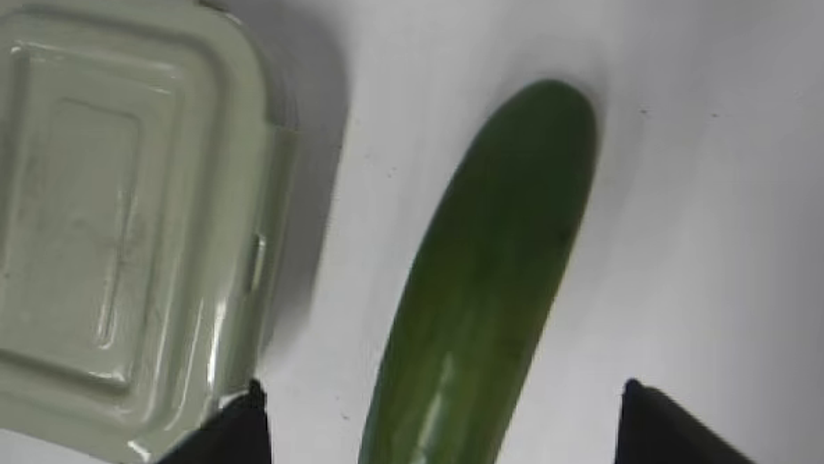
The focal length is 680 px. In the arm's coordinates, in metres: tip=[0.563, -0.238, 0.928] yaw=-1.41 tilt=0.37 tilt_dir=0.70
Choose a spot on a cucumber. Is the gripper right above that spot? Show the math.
Cucumber: pixel (480, 333)
Going straight down, the gripper lands at: (497, 337)
Error right in the image ≈ -0.005 m
Error up in the image ≈ 0.001 m
Image right, in the arm's axes = (cos(yaw), sin(yaw)) = (cos(-1.41), sin(-1.41)) = (0.160, -0.987)
Image up, in the arm's axes = (-sin(yaw), cos(yaw)) = (0.987, 0.160)
Move = error right × image right + error up × image up = -0.005 × (0.160, -0.987) + 0.001 × (0.987, 0.160) = (0.000, 0.005) m
New position = tip + move = (0.563, -0.238) + (0.000, 0.005) = (0.563, -0.233) m
Distance to move = √(0.000² + 0.005²) = 0.005 m
Lined up (within 0.02 m)? 0.005 < 0.02, so yes
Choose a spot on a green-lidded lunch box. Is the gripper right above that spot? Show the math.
Green-lidded lunch box: pixel (134, 222)
Going straight down, the gripper lands at: (497, 337)
Error right in the image ≈ -0.115 m
Error up in the image ≈ 0.037 m
Image right, in the arm's axes = (cos(yaw), sin(yaw)) = (cos(-1.41), sin(-1.41)) = (0.160, -0.987)
Image up, in the arm's axes = (-sin(yaw), cos(yaw)) = (0.987, 0.160)
Move = error right × image right + error up × image up = -0.115 × (0.160, -0.987) + 0.037 × (0.987, 0.160) = (0.018, 0.119) m
New position = tip + move = (0.563, -0.238) + (0.018, 0.119) = (0.581, -0.119) m
Distance to move = √(0.018² + 0.119²) = 0.120 m
Lined up (within 0.02 m)? 0.120 ≥ 0.02, so no
